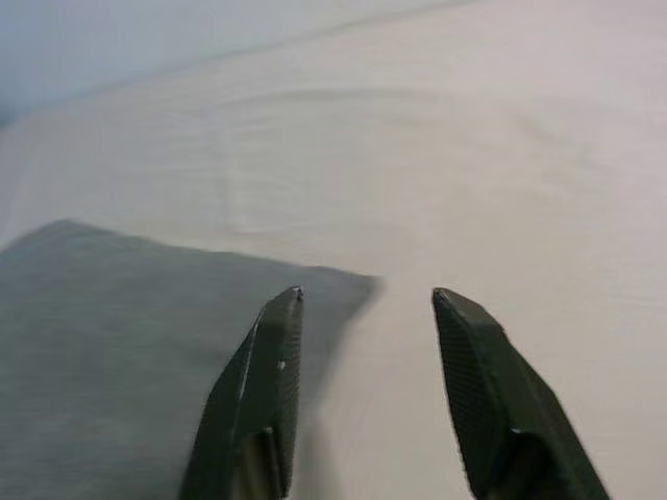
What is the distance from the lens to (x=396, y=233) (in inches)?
12.92

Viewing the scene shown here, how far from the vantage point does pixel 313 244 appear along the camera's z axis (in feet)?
1.094

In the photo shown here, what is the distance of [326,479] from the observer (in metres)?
0.190

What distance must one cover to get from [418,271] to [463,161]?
0.513 feet

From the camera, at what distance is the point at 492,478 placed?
7.3cm

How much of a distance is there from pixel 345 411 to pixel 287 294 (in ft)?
0.440

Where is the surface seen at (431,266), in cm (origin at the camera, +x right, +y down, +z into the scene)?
(6.8, 1.7, 29.2)

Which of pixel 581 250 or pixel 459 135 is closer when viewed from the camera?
pixel 581 250

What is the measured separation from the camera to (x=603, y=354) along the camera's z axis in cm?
22.0

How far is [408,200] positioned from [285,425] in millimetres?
306

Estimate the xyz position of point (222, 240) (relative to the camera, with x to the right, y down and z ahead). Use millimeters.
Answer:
(-94, -2, 356)

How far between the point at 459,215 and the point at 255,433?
0.972ft

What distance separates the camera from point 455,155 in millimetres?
406

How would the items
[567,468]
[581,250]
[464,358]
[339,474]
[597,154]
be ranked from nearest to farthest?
1. [567,468]
2. [464,358]
3. [339,474]
4. [581,250]
5. [597,154]

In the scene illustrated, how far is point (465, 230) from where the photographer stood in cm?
31.9

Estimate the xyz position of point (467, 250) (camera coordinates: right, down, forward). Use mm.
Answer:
(96, 6, 301)

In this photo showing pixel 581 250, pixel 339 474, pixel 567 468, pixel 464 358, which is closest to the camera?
pixel 567 468

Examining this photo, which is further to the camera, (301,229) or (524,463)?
(301,229)

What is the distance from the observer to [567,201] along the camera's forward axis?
0.329 m

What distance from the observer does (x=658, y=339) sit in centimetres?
22.3

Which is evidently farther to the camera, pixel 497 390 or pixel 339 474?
pixel 339 474

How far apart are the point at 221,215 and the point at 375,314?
7.69 inches
